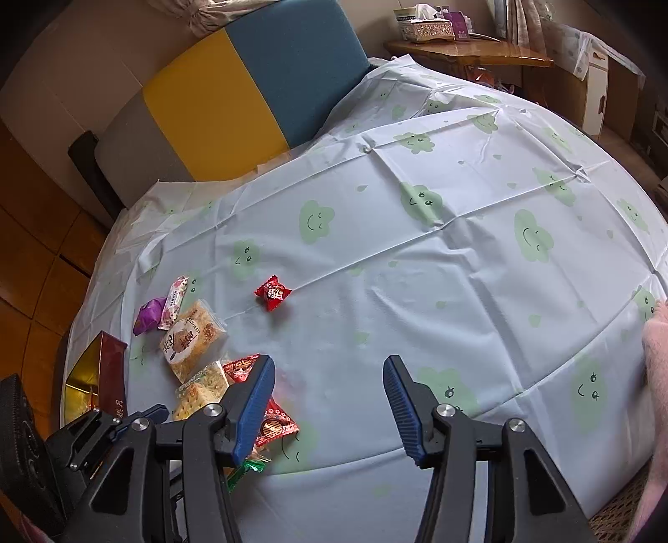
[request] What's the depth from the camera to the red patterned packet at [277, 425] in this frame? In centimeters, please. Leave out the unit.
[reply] 18.2
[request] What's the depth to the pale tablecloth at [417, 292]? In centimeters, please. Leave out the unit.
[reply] 20.8
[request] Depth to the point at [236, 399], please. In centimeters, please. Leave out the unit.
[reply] 8.5
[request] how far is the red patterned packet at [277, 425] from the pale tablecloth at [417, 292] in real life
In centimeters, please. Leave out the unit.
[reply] 15.9
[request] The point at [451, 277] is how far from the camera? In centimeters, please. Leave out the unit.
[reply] 20.3
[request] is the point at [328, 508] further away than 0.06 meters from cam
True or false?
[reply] true
